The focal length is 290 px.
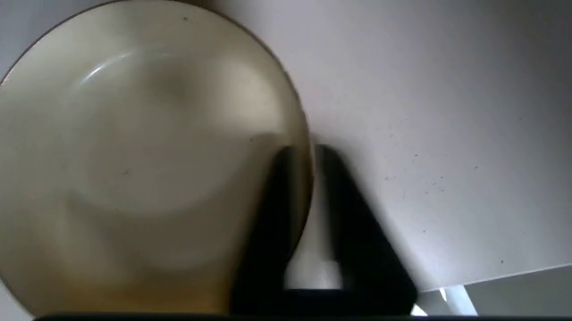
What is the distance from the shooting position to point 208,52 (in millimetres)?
139

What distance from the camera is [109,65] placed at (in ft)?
0.474

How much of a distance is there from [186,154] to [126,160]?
3.1 centimetres

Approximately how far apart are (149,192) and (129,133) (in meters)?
0.031

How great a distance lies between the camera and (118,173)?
0.475 feet

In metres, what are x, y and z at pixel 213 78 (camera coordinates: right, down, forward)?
(-0.035, -0.040, 0.142)

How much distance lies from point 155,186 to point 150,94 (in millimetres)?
46

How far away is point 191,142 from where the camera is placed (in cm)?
14.4

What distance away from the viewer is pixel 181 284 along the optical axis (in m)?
0.137

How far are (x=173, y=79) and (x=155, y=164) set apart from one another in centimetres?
4.3

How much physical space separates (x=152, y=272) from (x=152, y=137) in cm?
6.6

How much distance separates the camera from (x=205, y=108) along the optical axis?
14.3 centimetres

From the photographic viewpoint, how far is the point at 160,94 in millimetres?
144

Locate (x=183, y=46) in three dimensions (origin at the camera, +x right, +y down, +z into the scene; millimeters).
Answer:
(-49, -55, 140)

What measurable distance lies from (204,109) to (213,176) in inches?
1.31

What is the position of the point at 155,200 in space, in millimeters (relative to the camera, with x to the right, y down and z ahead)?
(-64, 20, 144)

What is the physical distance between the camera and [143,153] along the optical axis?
145mm

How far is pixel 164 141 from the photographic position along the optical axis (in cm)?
14.5
